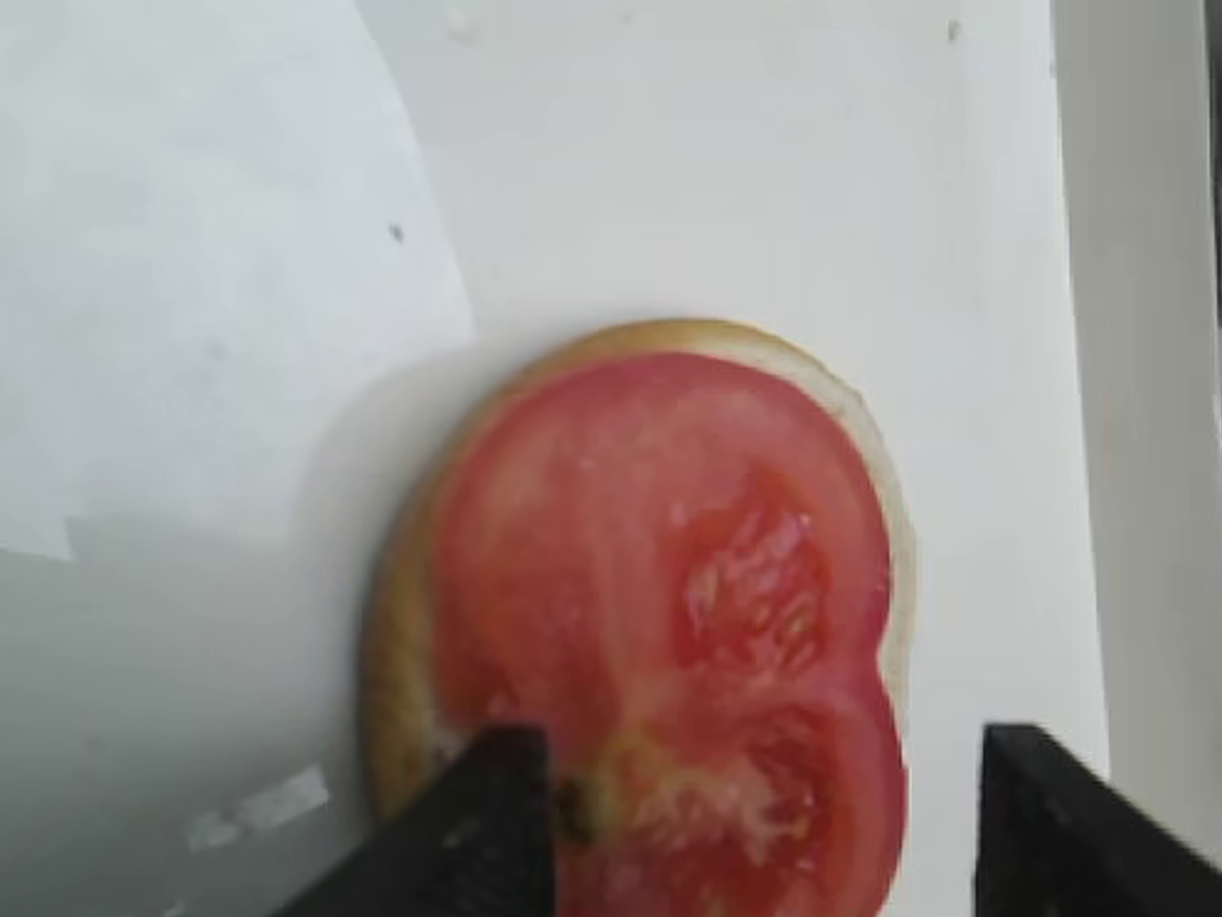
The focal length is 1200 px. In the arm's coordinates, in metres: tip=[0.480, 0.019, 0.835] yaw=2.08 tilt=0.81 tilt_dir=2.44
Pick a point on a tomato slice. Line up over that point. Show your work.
Tomato slice: at (671, 703)
Where the gripper would land: (628, 765)
Gap right in the image ≈ 0.006 m
Gap up in the image ≈ 0.006 m
Image right, in the arm's axes = (cos(yaw), sin(yaw)) = (cos(2.08), sin(2.08)) = (-0.487, 0.873)
Image up, in the arm's axes = (-sin(yaw), cos(yaw)) = (-0.873, -0.487)
Move = gap right · image right + gap up · image up = 0.006 · (-0.487, 0.873) + 0.006 · (-0.873, -0.487) = (-0.008, 0.002) m
Target = tip + move = (0.480, 0.019) + (-0.008, 0.002) = (0.472, 0.021) m
Distance to move = √((-0.008)² + 0.002²) = 0.008 m
Lined up before the move (within 0.02 m)? 0.008 < 0.02, so yes
